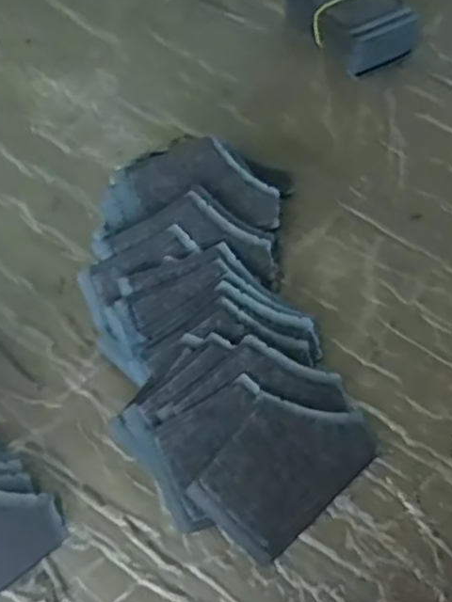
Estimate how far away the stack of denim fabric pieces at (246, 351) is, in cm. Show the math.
Edge pixels: (137, 158), (284, 551)
True span ~ 27.3 cm
Span in the image = sqrt((284 - 137)**2 + (551 - 158)**2) = 420 px
Focal length ~ 670 px
Depth = focal length * true span / span in the image = 670 * 27.3 / 420 = 43.5 cm
